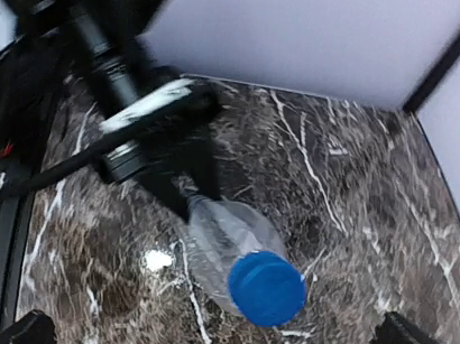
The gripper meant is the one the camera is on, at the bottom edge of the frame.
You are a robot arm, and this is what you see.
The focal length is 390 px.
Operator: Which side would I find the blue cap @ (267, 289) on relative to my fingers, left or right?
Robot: My answer: right.
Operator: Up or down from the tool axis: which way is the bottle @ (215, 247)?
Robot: Shift down.
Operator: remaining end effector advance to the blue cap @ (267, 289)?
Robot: 5.1 cm more.
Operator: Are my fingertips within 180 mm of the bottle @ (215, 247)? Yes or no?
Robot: yes
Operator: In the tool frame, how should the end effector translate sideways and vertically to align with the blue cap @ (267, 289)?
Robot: It's 2.2 cm right and 3.5 cm down.
